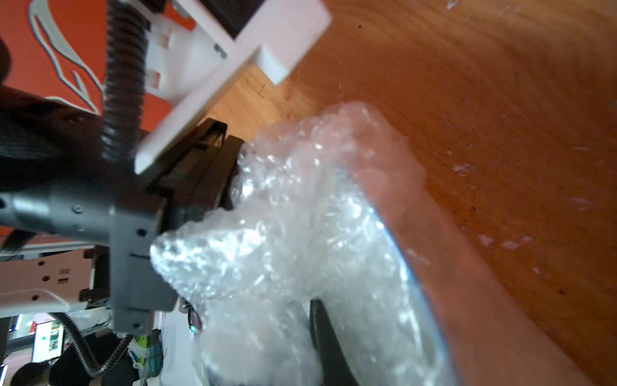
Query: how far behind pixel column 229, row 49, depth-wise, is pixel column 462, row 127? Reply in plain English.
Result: It's 1.3 inches farther away.
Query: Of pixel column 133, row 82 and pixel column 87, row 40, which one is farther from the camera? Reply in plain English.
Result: It's pixel column 87, row 40.
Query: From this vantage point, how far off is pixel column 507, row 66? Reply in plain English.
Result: I'd estimate 3.7 inches.
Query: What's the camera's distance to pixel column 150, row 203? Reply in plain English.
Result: Maybe 2.8 inches.
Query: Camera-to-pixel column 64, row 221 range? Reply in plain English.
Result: I'd estimate 3.4 inches.
